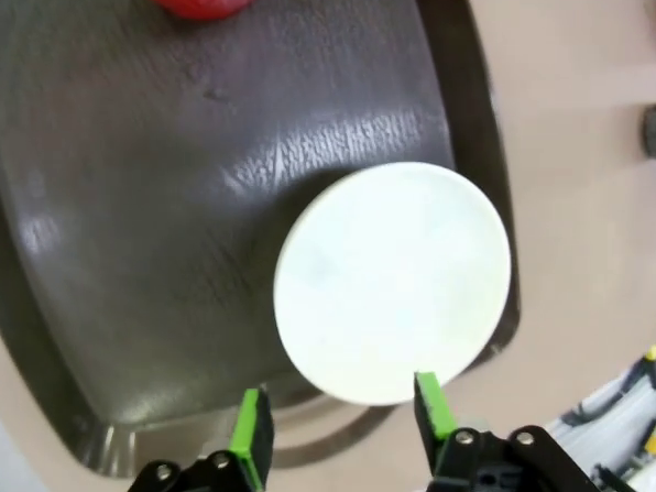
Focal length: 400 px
[request] Can you estimate how far the surface at <372, 66> is from the surface at <456, 76>?
A) 91 mm
B) 51 mm
[reply] B
[request] Can you estimate how far the surface at <39, 108> is from the surface at <58, 187>?
A) 43 mm
B) 27 mm
[reply] A
[request] Can you estimate how far the surface at <293, 68> is from the surface at <266, 218>?
A) 80 mm
B) 46 mm
[reply] A
[request] Is the surface at <293, 68> at less than 400 mm from the camera?
A) Yes
B) No
[reply] A
[request] In this picture, how far from the camera is the surface at <372, 66>?
A) 729 mm
B) 206 mm
C) 387 mm
D) 1372 mm
[reply] B
